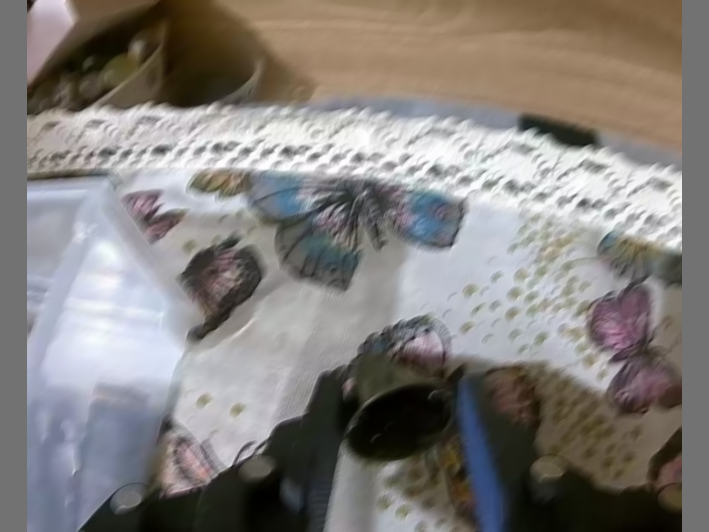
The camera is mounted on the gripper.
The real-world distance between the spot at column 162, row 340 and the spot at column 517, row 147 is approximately sixteen centimetres.
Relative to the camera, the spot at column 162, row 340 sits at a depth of fifteen centimetres.
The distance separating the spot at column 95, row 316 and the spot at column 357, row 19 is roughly nineteen centimetres.
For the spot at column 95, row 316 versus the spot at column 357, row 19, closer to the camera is the spot at column 95, row 316.
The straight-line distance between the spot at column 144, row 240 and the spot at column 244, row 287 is five centimetres.
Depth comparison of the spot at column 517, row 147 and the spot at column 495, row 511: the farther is the spot at column 517, row 147.
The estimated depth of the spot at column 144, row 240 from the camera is eleven centimetres.
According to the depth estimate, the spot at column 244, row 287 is sixteen centimetres from the camera.
